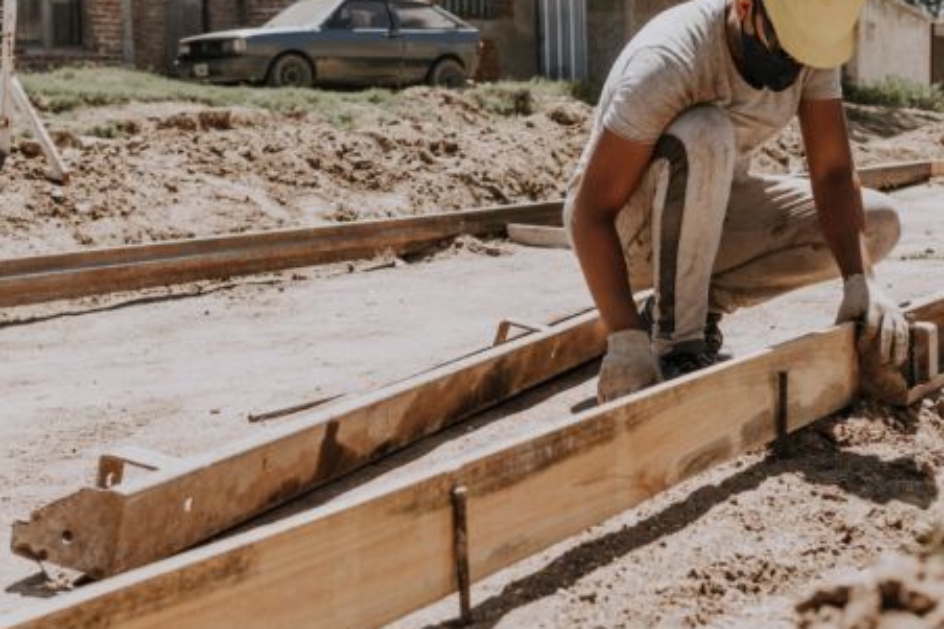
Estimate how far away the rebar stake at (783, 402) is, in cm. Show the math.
Endpoints: (782, 370), (782, 442)
True size ≈ 19.6 cm
Apparent size = 442 − 370 = 72 px
Focal length ≈ 1390 px
Distance from the camera = focal length × true size / apparent size = 1390 × 19.6 / 72 = 378.4 cm
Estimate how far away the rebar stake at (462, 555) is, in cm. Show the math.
Endpoints: (458, 485), (464, 625)
True size ≈ 28.0 cm
Apparent size = √((464 − 458)² + (625 − 485)²) = 140 px
Distance from the camera = focal length × true size / apparent size = 1390 × 28.0 / 140 = 278.0 cm
